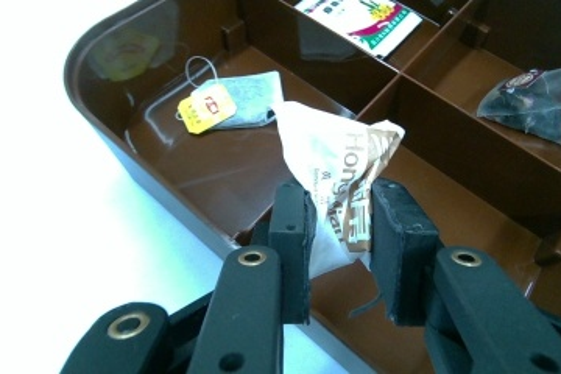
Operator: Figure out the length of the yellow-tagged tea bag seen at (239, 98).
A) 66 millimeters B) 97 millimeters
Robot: A
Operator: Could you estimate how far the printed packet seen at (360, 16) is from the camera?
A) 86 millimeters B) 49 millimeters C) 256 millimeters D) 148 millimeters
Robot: C
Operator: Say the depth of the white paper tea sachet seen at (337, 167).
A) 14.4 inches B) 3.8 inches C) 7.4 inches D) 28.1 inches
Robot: B
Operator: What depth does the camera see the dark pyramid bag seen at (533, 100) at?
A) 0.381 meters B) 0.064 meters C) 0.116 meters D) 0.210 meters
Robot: D
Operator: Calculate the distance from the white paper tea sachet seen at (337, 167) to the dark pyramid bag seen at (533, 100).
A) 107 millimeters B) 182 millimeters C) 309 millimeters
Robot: B
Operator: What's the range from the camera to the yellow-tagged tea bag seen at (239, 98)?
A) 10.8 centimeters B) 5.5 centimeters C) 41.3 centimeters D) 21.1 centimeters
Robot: D
